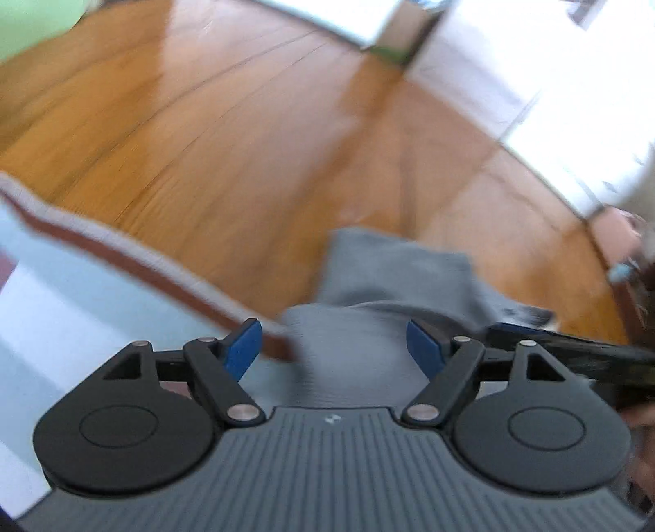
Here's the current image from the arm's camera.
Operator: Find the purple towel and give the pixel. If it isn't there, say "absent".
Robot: absent
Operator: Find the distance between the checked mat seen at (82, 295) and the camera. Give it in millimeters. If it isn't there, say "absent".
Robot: 157
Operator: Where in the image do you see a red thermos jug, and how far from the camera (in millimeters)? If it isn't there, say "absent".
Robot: absent
